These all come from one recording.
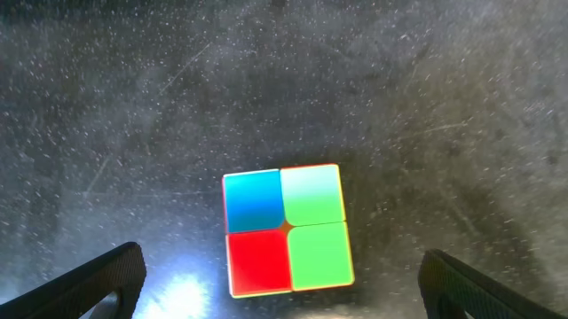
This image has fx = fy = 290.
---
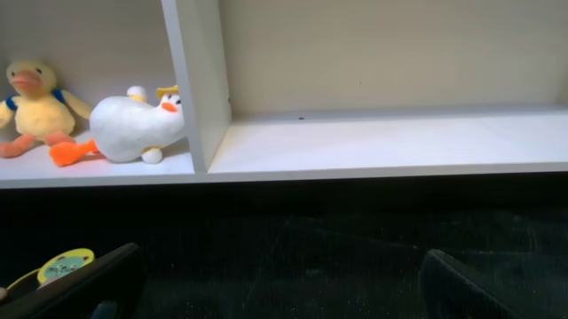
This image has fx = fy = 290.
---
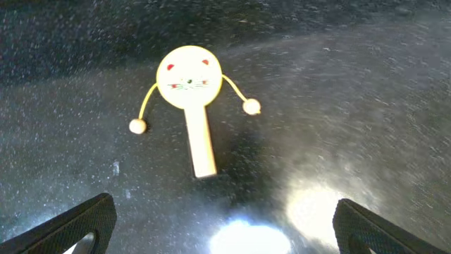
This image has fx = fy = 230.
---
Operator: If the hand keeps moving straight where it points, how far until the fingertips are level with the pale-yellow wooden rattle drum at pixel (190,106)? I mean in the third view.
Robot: 3.2 in.
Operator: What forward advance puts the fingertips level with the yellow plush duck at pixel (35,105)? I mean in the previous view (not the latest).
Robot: 11.5 in.
